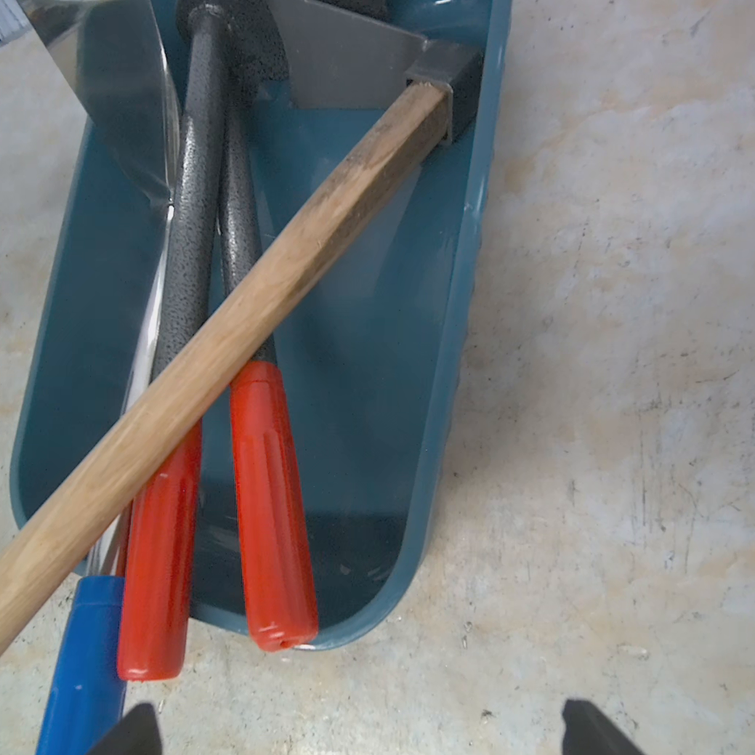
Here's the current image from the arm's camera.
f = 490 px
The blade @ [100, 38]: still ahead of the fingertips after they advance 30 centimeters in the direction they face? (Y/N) N
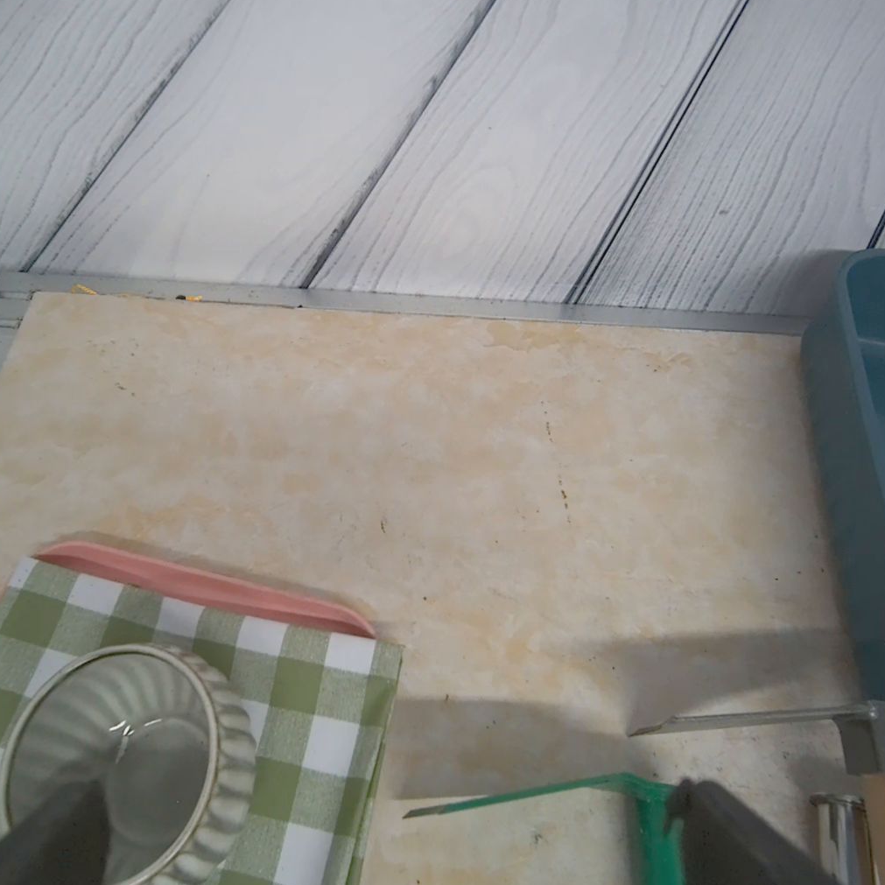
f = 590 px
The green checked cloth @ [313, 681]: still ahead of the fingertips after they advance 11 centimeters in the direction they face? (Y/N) Y
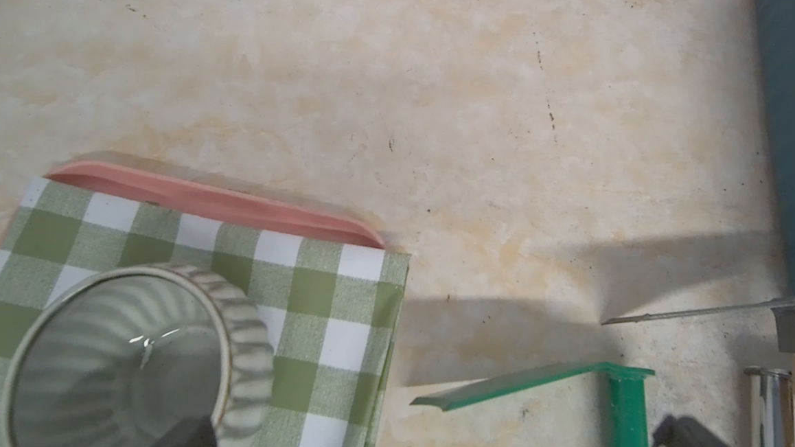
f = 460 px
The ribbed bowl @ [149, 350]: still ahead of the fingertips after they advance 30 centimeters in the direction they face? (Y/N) N
